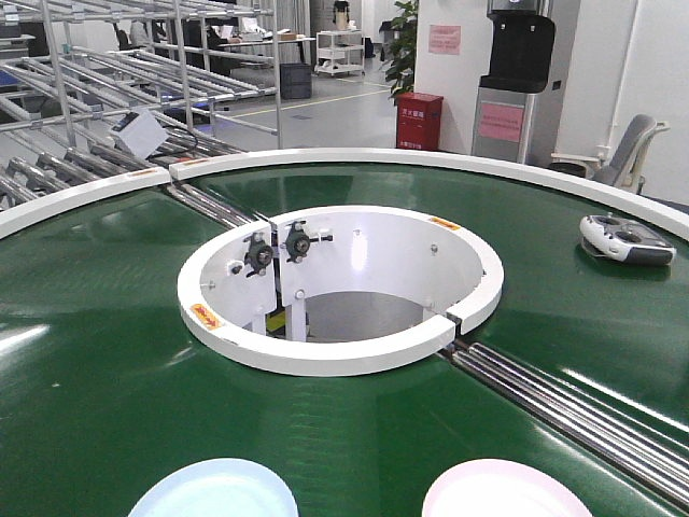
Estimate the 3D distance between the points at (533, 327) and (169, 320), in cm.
64.4
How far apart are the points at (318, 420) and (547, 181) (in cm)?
115.7
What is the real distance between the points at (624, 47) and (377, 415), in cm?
319.2
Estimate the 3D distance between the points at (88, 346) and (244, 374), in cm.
28.2
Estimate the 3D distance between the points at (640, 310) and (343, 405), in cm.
59.6
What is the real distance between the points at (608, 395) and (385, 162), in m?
1.17
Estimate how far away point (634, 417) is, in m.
0.73
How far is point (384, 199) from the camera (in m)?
1.50
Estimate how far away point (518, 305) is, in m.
0.99
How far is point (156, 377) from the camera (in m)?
0.81
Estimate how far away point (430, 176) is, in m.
1.74
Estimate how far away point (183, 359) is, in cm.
85.2
